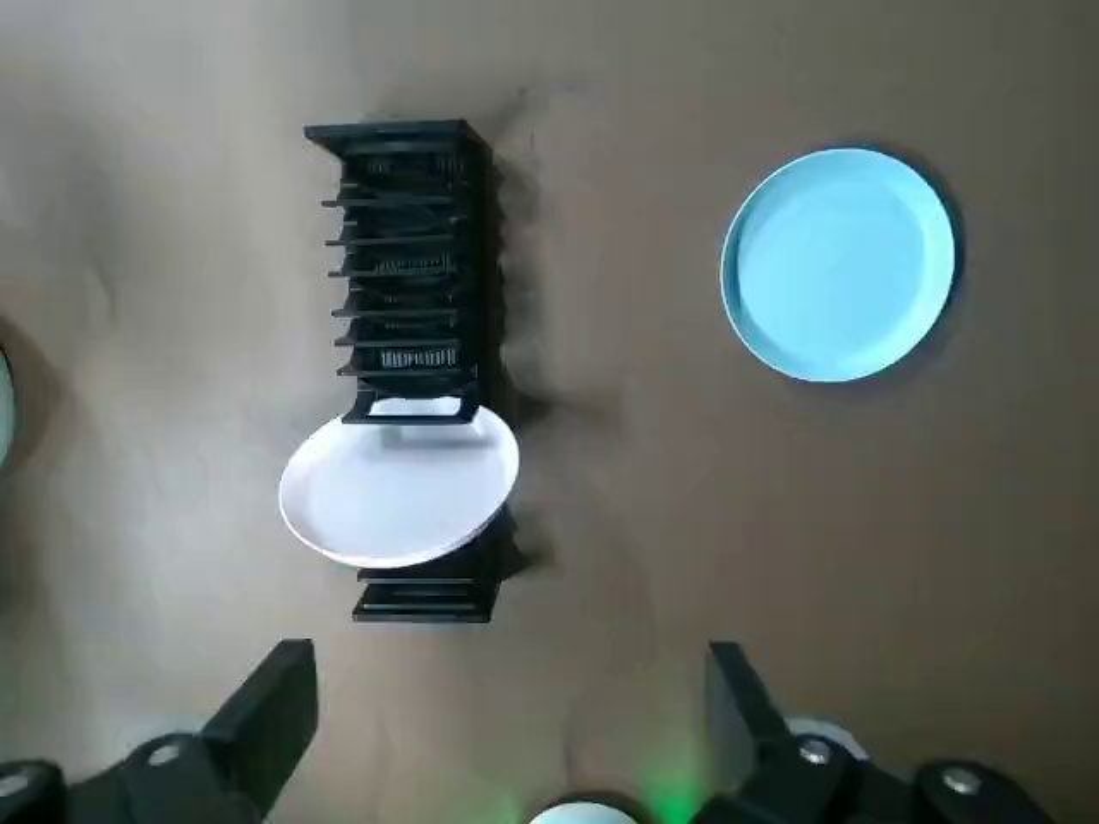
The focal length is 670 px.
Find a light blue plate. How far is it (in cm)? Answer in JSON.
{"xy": [837, 256], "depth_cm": 54.6}
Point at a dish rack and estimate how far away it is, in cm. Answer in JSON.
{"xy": [421, 309], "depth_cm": 54.1}
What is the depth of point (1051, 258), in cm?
53.8
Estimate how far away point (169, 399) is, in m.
0.618
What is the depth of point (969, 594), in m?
0.606
